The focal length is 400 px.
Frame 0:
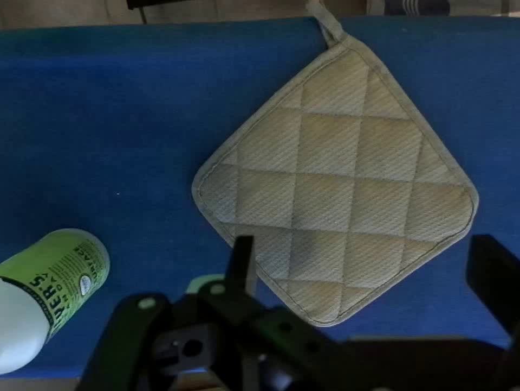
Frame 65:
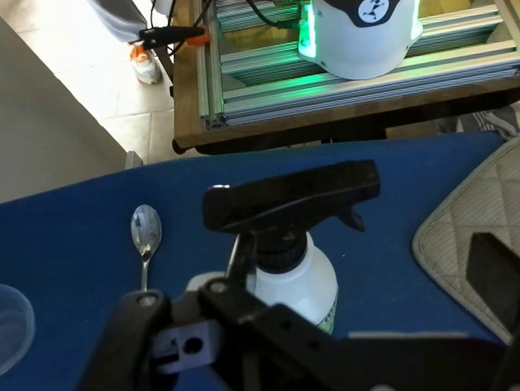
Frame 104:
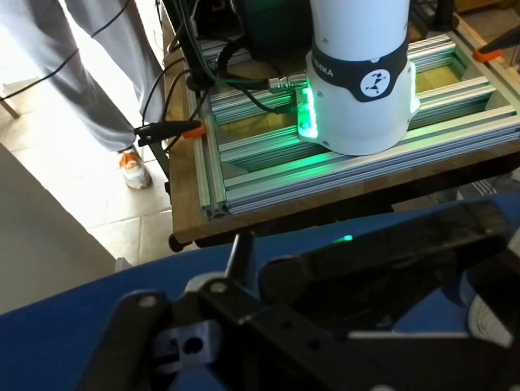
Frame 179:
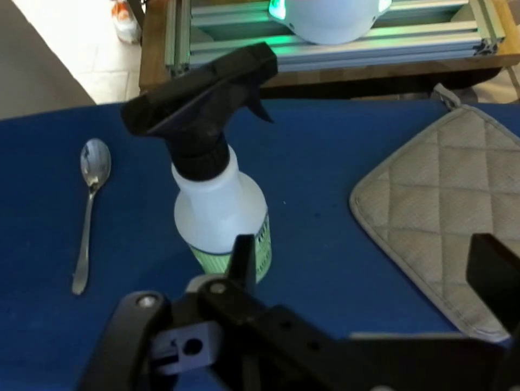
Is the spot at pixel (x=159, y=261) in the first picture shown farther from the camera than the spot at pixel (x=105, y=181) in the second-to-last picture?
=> no
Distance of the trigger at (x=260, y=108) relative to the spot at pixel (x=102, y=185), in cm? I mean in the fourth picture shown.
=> 30 cm
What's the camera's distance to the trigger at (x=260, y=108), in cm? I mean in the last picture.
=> 22 cm
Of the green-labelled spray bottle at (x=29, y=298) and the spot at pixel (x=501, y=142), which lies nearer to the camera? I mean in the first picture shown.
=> the green-labelled spray bottle at (x=29, y=298)
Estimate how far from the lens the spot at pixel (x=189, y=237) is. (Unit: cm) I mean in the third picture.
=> 61 cm
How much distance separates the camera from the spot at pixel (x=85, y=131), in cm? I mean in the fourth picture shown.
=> 50 cm
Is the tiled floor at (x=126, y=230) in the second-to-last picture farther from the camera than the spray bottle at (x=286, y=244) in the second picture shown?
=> yes
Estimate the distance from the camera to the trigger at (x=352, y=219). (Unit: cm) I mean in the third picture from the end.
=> 20 cm
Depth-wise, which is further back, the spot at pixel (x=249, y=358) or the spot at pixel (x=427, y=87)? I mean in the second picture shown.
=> the spot at pixel (x=427, y=87)
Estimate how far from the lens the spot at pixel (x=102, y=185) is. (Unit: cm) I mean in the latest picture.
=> 46 cm
